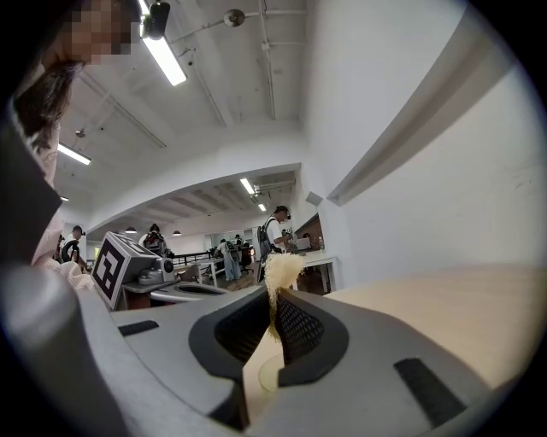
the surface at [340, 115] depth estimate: 0.8 m
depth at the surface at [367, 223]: 1.0 m
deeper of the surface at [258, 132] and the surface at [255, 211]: the surface at [255, 211]
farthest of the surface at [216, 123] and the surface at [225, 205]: the surface at [225, 205]
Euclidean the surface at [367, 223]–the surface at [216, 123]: 3.0 m
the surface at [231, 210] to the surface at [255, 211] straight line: 1.0 m
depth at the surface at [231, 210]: 5.0 m
